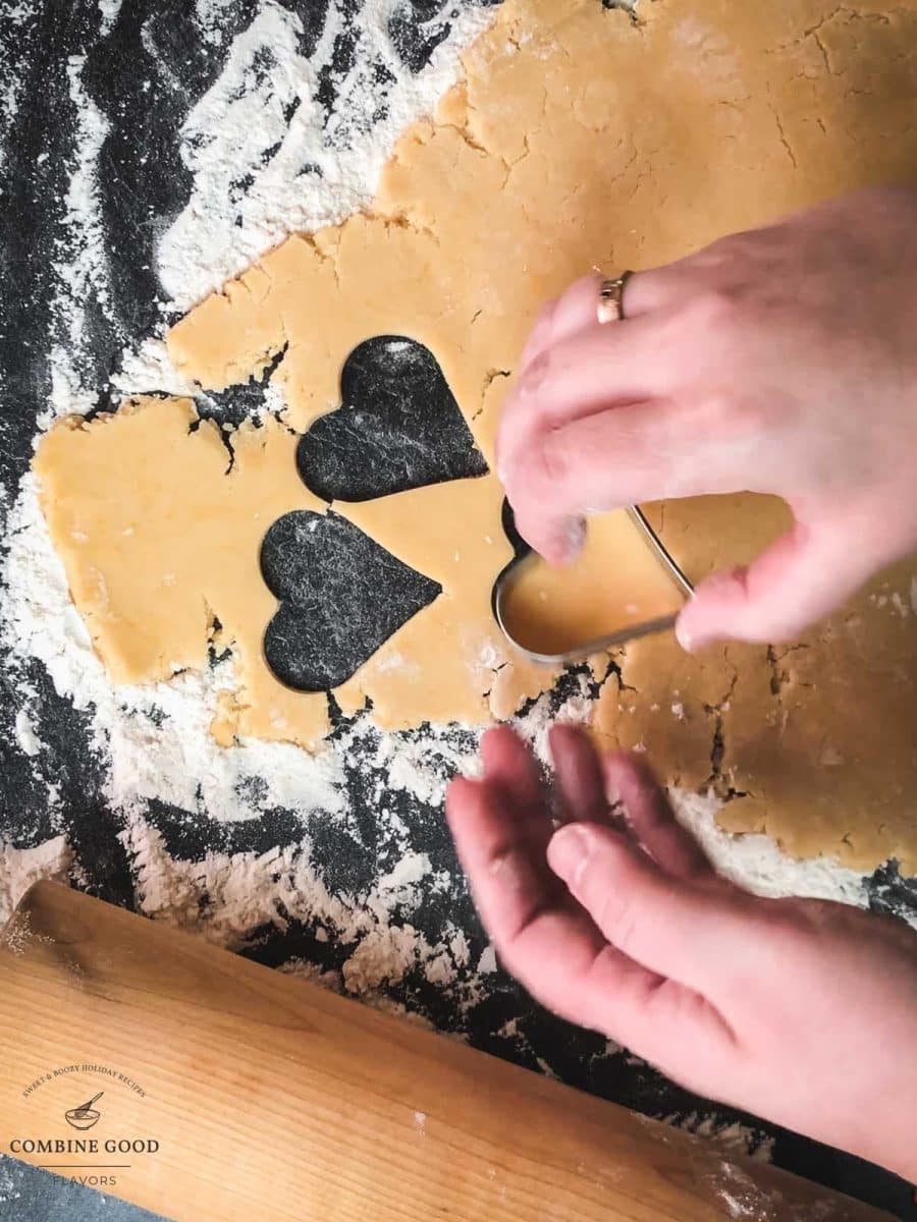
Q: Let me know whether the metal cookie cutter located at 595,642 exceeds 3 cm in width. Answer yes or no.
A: Yes
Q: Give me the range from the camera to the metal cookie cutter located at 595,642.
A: 40.7 cm
